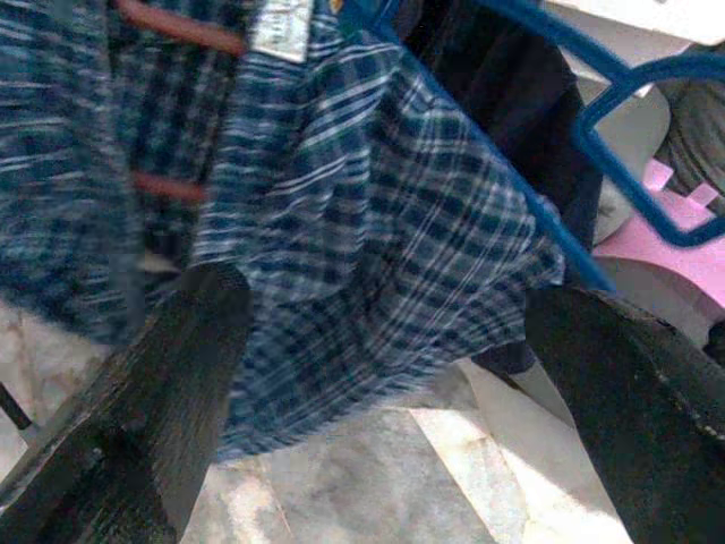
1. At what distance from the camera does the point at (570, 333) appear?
8.9 cm
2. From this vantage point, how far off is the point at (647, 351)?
7.0 cm
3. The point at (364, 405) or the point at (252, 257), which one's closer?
The point at (252, 257)
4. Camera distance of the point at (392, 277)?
21.2 cm
